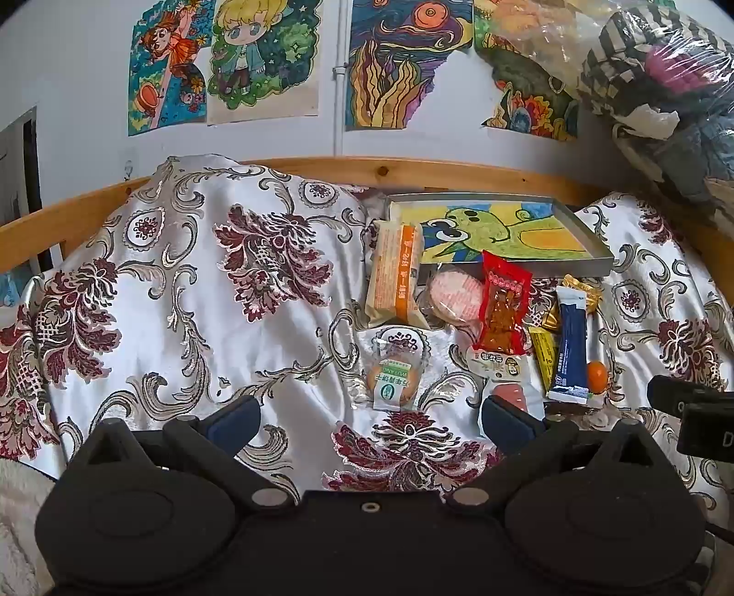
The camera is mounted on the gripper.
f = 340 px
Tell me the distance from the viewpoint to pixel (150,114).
It's 601 millimetres away.
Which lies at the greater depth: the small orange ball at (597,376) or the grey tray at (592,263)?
The grey tray is the more distant one.
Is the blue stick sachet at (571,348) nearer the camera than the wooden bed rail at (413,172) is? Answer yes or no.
Yes
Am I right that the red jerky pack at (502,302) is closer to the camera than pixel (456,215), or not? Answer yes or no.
Yes
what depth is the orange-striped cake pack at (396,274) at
Around 391 millimetres.
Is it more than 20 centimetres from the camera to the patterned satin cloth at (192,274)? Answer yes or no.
Yes
